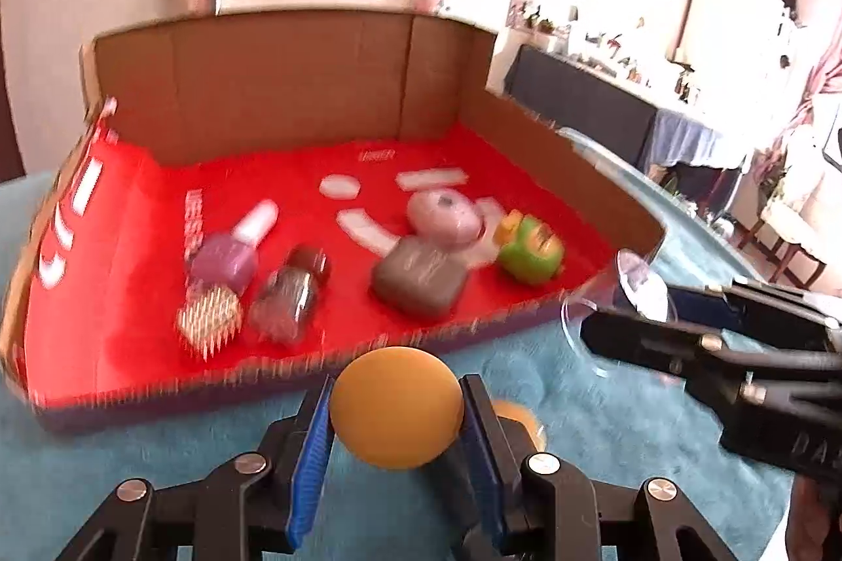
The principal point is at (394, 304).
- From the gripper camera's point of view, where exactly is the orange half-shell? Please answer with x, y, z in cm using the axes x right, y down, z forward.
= (0.1, 3.3, 10.4)
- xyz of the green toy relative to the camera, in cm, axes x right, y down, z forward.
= (8.3, -1.9, 23.6)
